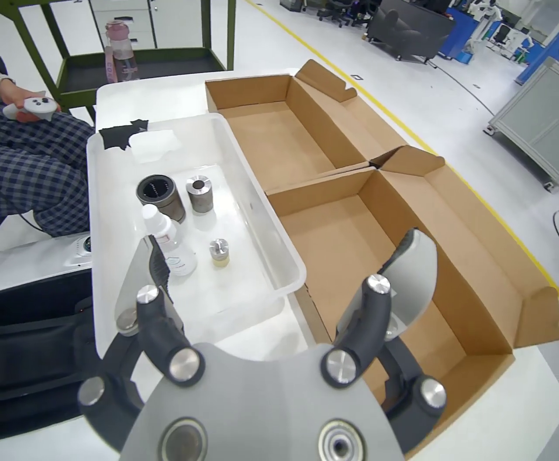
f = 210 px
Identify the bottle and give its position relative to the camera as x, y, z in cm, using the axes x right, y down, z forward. (-11.1, 2.3, 22.3)
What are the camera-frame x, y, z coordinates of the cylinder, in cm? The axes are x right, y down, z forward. (-10.5, -4.1, 31.2)
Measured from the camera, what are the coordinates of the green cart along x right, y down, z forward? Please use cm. (-49.0, -81.0, 96.5)
